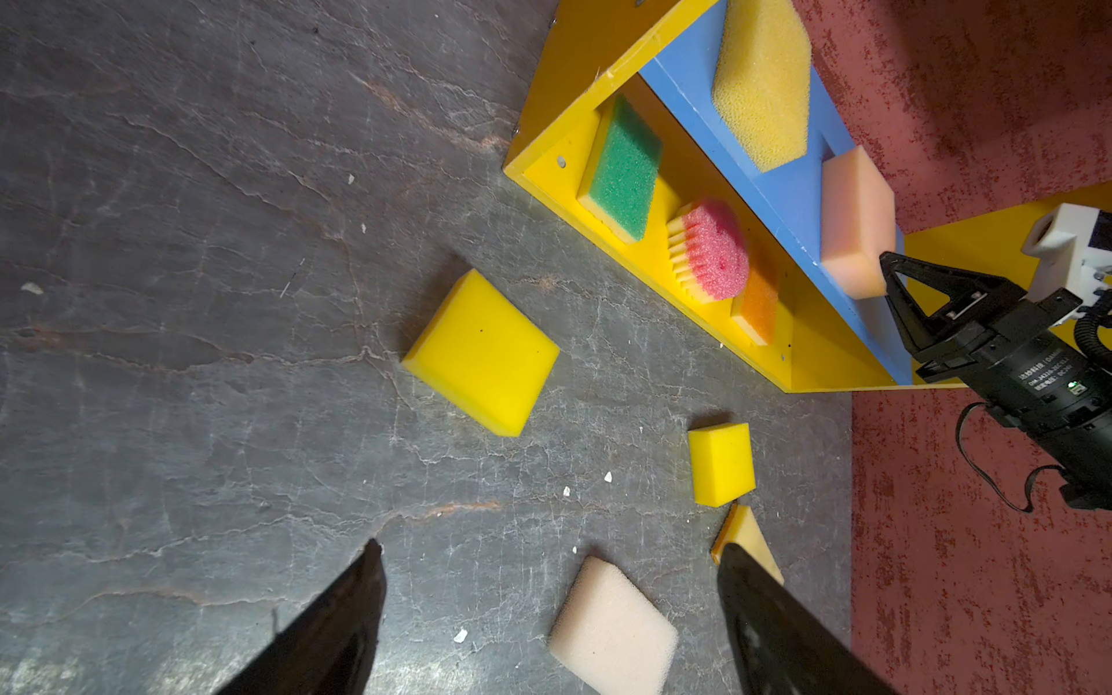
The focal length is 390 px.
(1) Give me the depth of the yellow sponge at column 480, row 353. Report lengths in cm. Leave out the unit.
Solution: 25.2
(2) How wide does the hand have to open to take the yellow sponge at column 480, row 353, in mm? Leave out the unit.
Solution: 86
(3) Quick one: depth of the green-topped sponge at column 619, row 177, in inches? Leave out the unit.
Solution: 14.0
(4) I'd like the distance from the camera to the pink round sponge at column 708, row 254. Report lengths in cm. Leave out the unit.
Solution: 40.0
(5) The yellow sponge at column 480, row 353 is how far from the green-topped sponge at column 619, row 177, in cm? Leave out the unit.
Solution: 21.0
